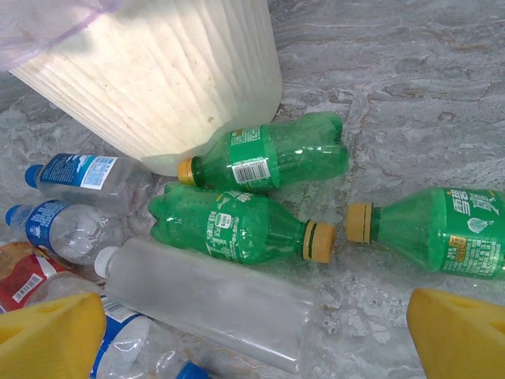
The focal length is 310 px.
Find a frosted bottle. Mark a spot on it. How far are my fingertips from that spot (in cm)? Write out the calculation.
Where the fingertips would meet: pixel (257, 306), depth ≈ 9.3 cm
Frosted bottle: pixel (262, 316), depth ≈ 20.7 cm
Forward = object depth - fingertip depth = 20.7 - 9.3 = 11.4 cm
Right of the fingertips ≈ 0.5 cm
Down from the fingertips ≈ 5.0 cm
Total distance = √(forward² + right² + down²) = √(11.4² + 0.5² + 5.0²) = 12.5 cm
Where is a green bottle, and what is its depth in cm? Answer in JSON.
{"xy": [447, 229], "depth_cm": 19.1}
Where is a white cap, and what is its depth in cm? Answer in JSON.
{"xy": [106, 253], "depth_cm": 28.3}
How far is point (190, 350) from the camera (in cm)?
26.2
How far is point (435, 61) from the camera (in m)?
0.323
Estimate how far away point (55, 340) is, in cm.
7.3
